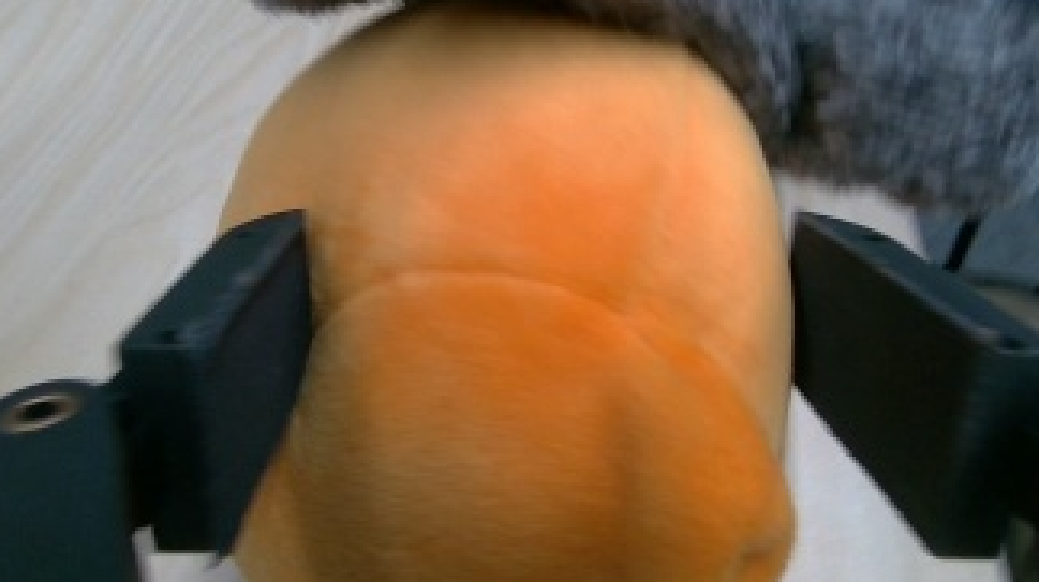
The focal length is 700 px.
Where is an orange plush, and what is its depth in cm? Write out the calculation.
Pixel: (513, 152)
Edges: (316, 297), (789, 297)
Size in pixels = 789 - 316 = 473 px
Actual size ≈ 6.0 cm
Distance from the camera = focal length * actual size / size in pixels = 700 * 6.0 / 473 = 8.9 cm
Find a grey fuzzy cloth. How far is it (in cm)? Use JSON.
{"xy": [905, 75], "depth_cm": 11.7}
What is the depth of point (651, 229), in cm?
8.1
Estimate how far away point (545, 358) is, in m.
0.08
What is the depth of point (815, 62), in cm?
11.9
